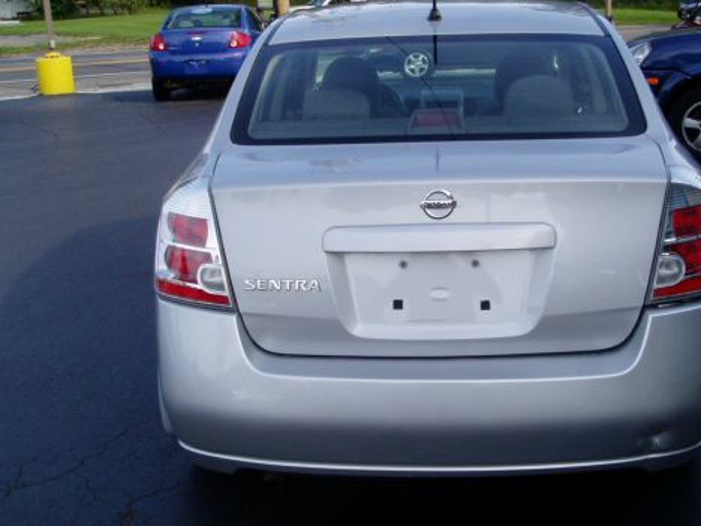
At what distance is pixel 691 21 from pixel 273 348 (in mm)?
31567

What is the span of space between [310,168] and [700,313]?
3.95ft

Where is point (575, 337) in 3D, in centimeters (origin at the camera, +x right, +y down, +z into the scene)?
(63, 21, 324)

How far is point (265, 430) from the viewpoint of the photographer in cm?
328

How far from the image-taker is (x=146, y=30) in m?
47.1

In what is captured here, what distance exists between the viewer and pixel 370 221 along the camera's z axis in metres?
3.24

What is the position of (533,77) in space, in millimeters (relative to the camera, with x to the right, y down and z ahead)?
(640, -648, 4048)

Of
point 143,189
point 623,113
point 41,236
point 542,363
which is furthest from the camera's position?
point 143,189

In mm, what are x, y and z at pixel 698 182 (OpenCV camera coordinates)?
(1028, -239, 3415)

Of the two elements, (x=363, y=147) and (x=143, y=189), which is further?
(x=143, y=189)

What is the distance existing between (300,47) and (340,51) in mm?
159

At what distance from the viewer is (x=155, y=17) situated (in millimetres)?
62309

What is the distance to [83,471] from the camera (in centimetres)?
429

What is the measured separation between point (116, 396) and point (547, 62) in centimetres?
234

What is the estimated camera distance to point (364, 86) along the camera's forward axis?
13.6ft

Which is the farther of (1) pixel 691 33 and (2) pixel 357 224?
(1) pixel 691 33

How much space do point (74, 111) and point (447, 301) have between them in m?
15.4

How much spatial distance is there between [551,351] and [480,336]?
0.21 m

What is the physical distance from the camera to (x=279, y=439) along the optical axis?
10.8 ft

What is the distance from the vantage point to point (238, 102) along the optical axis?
4.10 metres

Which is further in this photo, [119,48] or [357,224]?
[119,48]

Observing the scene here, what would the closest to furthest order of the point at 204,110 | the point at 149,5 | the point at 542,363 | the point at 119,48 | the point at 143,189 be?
the point at 542,363, the point at 143,189, the point at 204,110, the point at 119,48, the point at 149,5

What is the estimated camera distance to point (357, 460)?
10.7 ft
